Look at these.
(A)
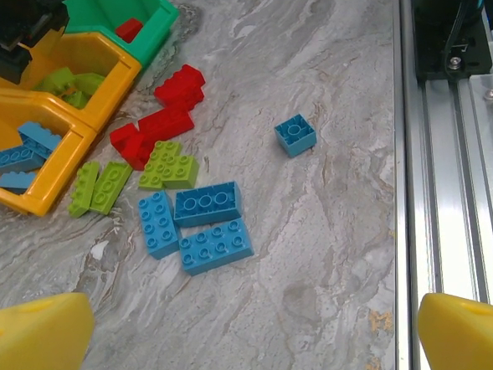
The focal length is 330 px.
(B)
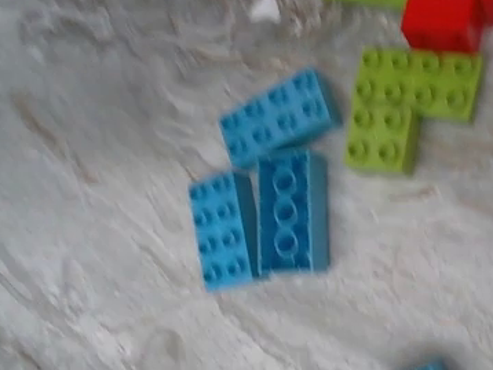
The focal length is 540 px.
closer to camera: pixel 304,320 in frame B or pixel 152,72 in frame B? Pixel 304,320 in frame B
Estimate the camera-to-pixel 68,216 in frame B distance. ~39.8 cm
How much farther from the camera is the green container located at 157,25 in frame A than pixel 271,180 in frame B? 19.6 cm
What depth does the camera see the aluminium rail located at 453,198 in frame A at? ~28.5 cm
